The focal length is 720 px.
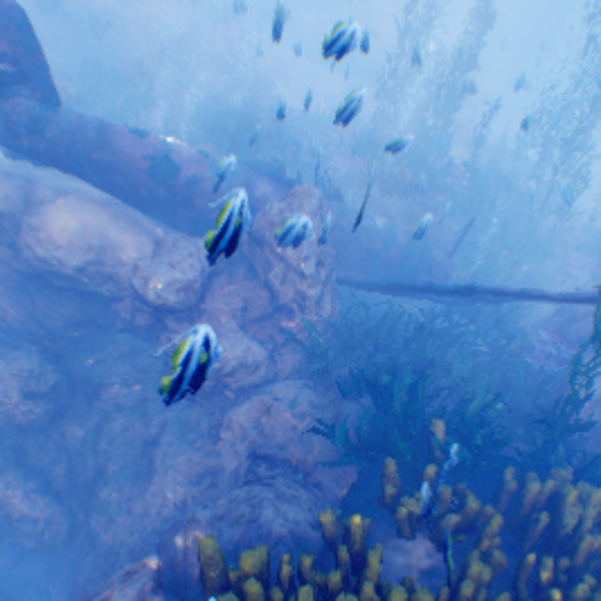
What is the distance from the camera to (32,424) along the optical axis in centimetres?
1195

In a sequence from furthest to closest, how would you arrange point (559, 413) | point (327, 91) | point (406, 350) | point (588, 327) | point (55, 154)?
point (327, 91) → point (588, 327) → point (406, 350) → point (55, 154) → point (559, 413)

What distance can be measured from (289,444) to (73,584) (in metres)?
5.30

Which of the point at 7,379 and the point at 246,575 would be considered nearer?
the point at 246,575

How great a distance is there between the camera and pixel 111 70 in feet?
77.9

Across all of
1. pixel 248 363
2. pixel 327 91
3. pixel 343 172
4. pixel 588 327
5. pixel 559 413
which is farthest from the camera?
pixel 327 91

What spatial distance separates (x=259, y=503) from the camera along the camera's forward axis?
7283 millimetres

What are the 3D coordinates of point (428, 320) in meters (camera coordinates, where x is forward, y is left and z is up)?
(13.52, -2.43, -0.45)

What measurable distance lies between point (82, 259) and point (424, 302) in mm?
7455

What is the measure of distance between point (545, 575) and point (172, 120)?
58.2 feet

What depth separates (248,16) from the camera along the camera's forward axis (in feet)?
116

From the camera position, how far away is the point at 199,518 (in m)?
7.21

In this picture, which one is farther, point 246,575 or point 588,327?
point 588,327

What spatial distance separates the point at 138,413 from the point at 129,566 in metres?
5.00

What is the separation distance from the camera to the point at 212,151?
619 inches

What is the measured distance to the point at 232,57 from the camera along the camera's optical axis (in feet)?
100

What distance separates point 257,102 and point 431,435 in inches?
896

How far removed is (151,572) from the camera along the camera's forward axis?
19.8 ft

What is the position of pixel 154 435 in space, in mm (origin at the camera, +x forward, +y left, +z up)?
(10847, 2207, -2101)

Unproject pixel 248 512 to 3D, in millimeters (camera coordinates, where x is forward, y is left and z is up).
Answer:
(7191, 521, -2193)

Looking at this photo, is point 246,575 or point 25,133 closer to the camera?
point 246,575

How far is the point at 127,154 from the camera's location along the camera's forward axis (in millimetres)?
11949
